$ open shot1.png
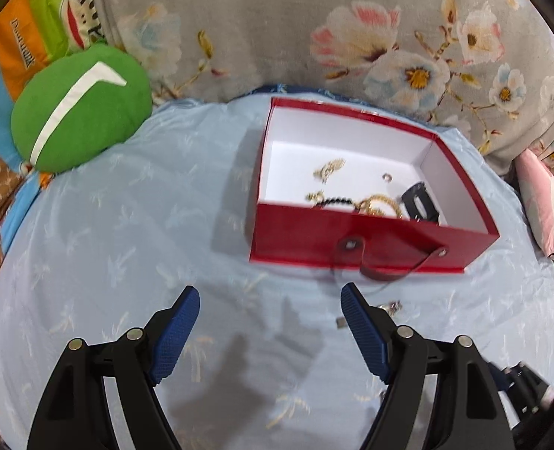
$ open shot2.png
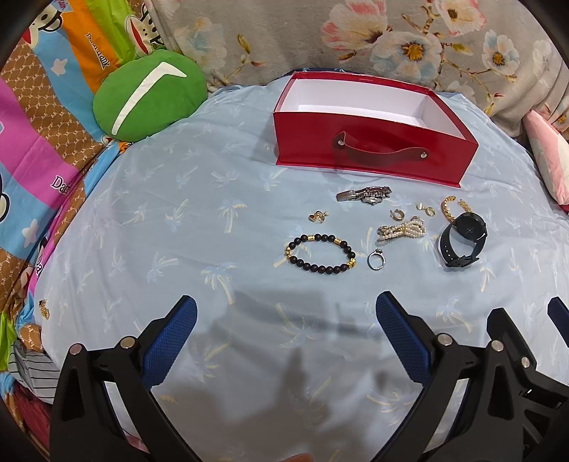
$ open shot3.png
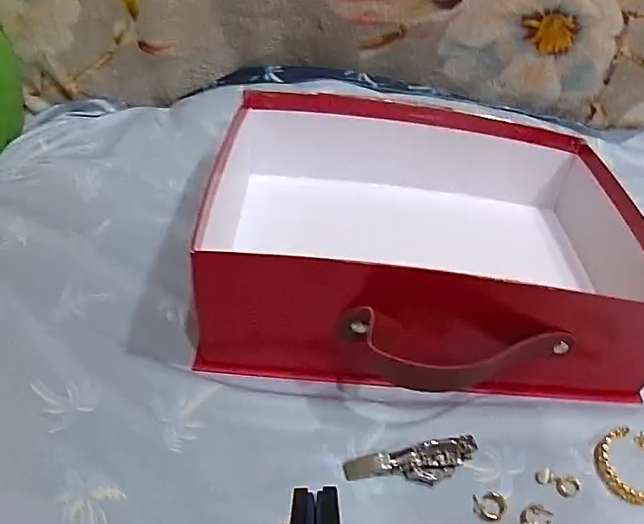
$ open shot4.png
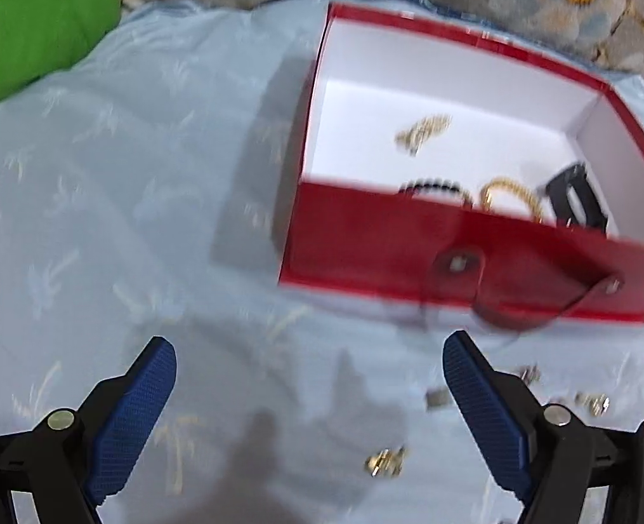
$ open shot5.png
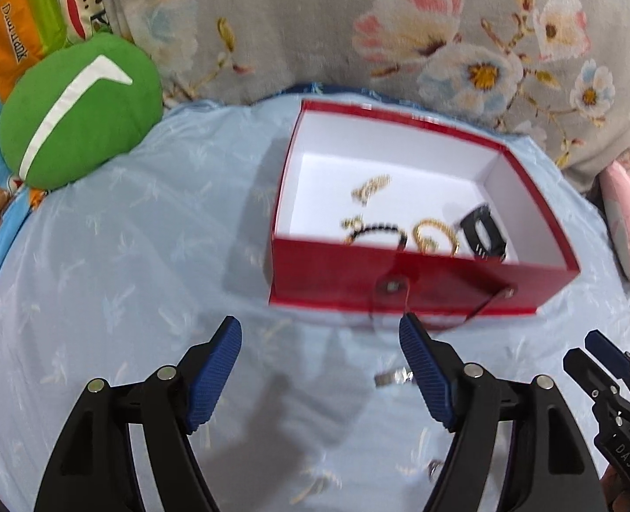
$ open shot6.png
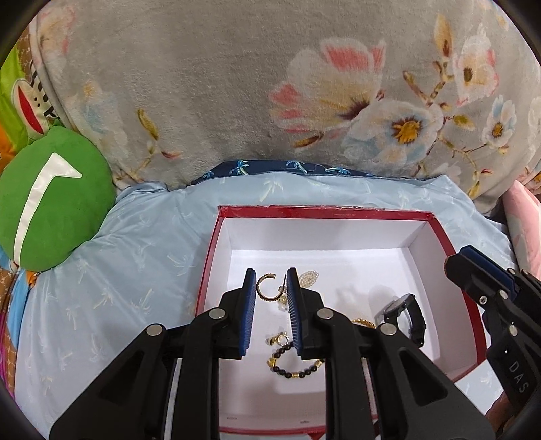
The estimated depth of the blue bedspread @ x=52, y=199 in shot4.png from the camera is 0.258 metres.
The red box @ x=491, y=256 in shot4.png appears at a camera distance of 0.207 metres.
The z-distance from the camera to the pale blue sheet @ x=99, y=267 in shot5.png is 0.240 metres.
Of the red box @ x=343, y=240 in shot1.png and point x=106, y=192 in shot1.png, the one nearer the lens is the red box @ x=343, y=240 in shot1.png.
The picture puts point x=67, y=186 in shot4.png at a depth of 0.267 metres.
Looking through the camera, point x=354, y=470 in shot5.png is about 0.159 metres away.
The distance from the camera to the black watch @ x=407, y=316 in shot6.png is 0.234 metres.
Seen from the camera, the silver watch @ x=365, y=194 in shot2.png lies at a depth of 0.278 metres.
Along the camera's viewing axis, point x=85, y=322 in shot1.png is 0.174 metres out.
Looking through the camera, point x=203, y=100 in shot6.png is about 0.278 metres away.
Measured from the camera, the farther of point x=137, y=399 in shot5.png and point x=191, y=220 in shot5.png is point x=191, y=220 in shot5.png.
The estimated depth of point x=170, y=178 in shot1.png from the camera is 0.325 metres.
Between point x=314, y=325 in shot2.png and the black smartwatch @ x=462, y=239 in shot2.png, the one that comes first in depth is point x=314, y=325 in shot2.png.
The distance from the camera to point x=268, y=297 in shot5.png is 0.246 metres.
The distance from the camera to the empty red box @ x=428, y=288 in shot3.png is 0.287 metres.
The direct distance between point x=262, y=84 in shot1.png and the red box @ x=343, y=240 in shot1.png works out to 0.425 metres.
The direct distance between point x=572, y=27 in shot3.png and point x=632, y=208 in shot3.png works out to 0.278 metres.
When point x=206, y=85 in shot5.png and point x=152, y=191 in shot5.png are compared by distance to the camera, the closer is point x=152, y=191 in shot5.png.
